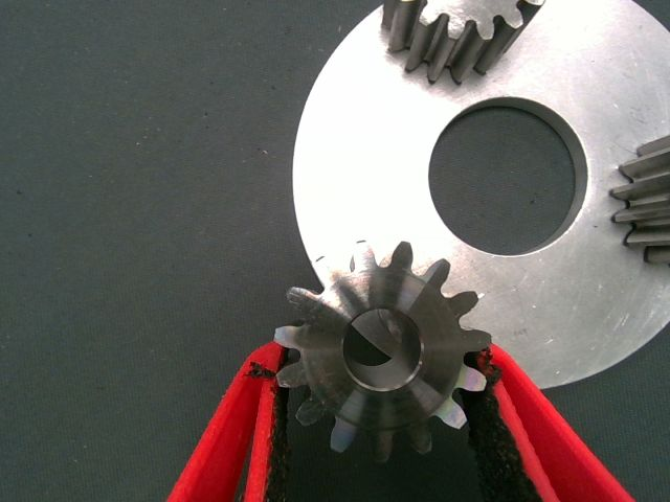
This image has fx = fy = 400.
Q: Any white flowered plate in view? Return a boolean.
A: false
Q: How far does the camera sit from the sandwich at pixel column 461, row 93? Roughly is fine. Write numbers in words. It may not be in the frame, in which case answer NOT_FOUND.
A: NOT_FOUND
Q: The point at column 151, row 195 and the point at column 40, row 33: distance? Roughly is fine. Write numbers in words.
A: three inches
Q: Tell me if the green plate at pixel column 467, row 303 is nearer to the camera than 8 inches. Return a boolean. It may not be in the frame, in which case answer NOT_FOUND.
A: NOT_FOUND
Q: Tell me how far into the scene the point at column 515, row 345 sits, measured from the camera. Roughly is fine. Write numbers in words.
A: five inches
